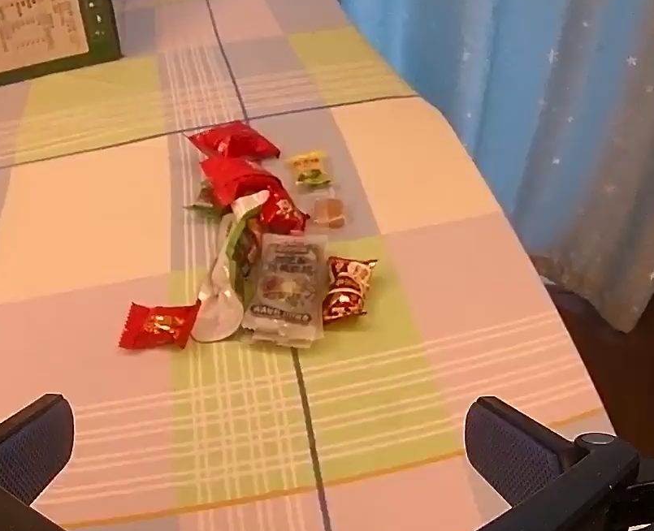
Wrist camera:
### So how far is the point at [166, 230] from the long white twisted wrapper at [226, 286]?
Around 10.1 centimeters.

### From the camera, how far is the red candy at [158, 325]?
It's 35.1 centimeters away.

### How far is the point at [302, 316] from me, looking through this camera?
35.3 centimeters from the camera.

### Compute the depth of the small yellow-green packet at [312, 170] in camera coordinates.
It's about 46.5 centimeters away.

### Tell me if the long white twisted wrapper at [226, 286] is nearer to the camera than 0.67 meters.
Yes.

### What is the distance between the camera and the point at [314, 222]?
Maybe 43.8 centimeters.

